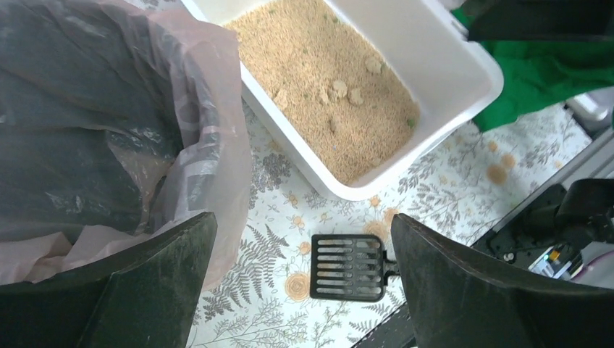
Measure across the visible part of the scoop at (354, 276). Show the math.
Physical size ≈ 9.7 cm
Edge pixels: (354, 301), (356, 234)
Size in pixels = √((356 - 354)² + (301 - 234)²) = 67 px
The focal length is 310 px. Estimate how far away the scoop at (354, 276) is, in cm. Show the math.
Distance = focal length · physical size / size in pixels = 310 · 9.7 / 67 = 44.9 cm
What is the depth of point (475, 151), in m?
0.57
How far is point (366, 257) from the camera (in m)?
0.45
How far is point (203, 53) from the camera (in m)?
0.25
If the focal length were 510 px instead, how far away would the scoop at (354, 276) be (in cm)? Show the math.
Distance = focal length · physical size / size in pixels = 510 · 9.7 / 67 = 73.8 cm
